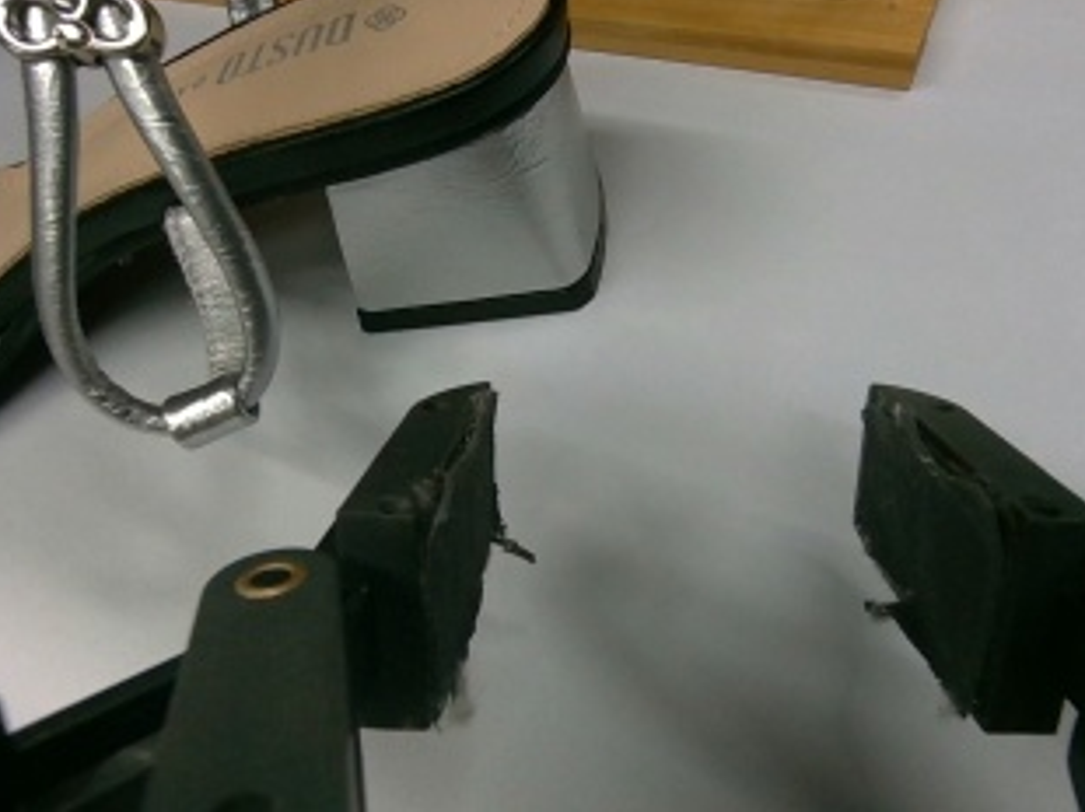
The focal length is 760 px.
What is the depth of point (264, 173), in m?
0.124
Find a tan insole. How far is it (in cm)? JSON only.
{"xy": [393, 33], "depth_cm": 12.7}
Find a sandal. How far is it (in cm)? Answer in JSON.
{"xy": [383, 92], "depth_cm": 11.9}
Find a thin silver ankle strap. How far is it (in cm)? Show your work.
Position in the image: (68, 19)
Edge pixels: (33, 233), (216, 172)
Apparent span = sqrt((216 - 33)^2 + (233 - 172)^2) = 193 px
Real span: about 2.2 cm
Distance from the camera = focal length * real span / apparent span = 760 * 2.2 / 193 = 8.7 cm
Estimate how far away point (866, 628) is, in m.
0.111
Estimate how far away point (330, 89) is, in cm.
12.3
